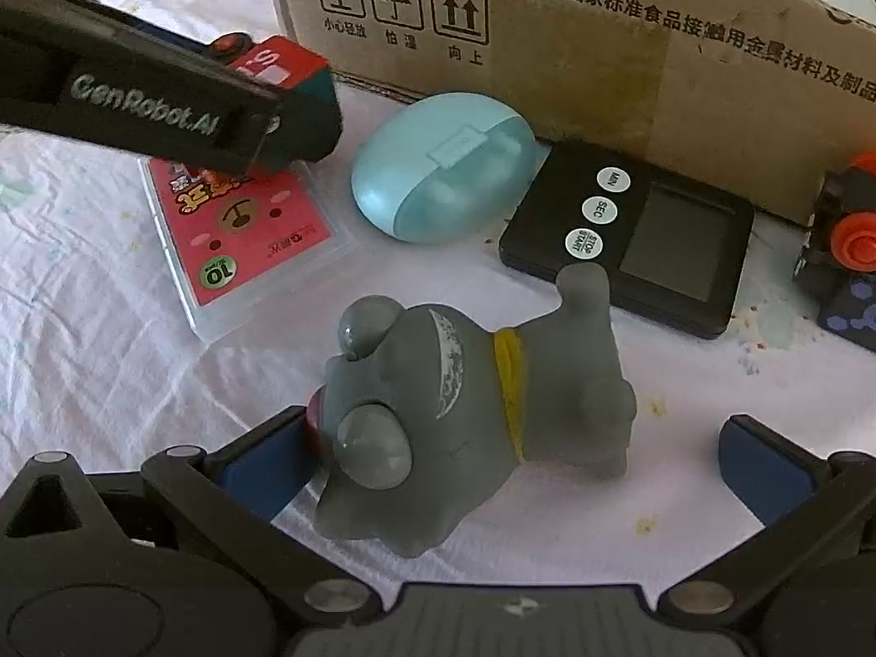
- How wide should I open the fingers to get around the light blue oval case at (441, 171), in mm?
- ~56 mm
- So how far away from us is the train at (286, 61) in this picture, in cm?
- ~17.3 cm
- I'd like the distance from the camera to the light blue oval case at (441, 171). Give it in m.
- ~0.172 m
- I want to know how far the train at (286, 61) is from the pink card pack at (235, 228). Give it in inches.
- ~2.1 in
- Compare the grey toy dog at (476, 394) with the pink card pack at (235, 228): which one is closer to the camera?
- the grey toy dog
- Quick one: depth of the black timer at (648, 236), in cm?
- ~17.6 cm
